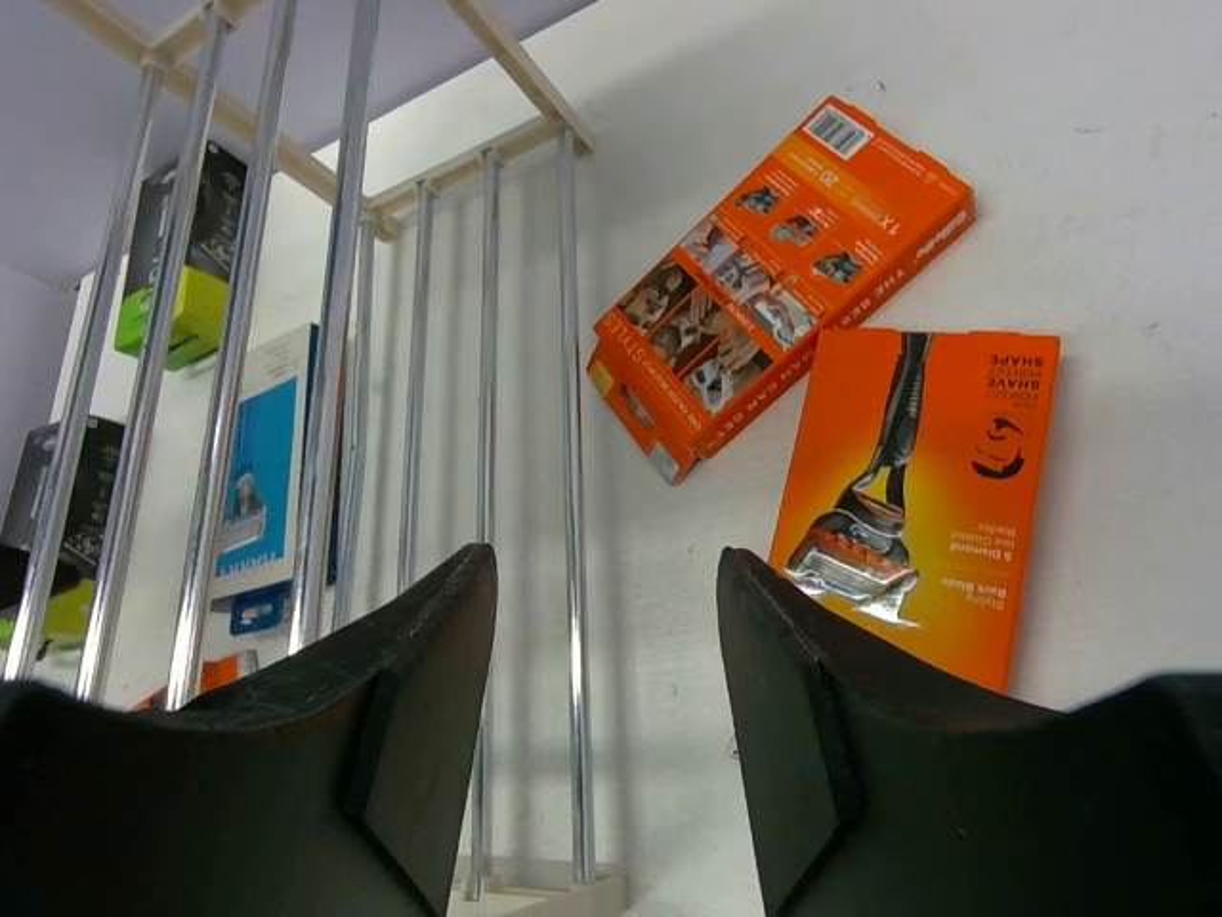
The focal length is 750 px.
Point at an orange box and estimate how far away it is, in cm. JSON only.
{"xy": [846, 211], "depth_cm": 35.7}
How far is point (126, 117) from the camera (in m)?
0.636
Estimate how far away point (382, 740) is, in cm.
7.5
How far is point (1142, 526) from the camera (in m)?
0.283
